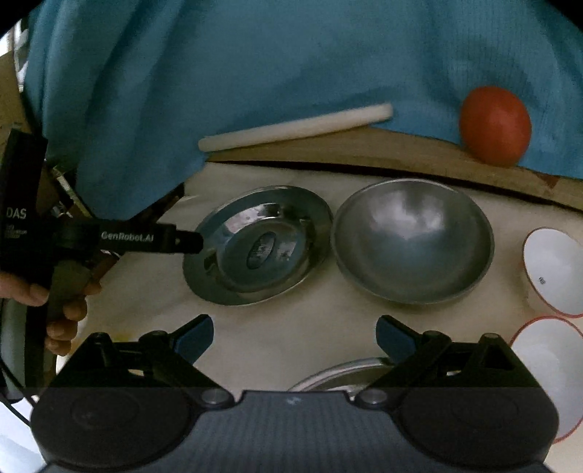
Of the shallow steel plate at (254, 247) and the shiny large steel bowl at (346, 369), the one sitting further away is the shallow steel plate.
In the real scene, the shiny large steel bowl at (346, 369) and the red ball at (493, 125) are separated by 21.4 cm, point to point.
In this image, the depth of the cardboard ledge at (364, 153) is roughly 23.9 cm.
